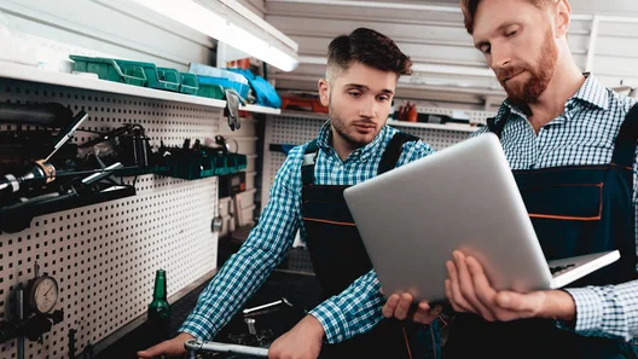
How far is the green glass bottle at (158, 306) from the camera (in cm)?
188.0
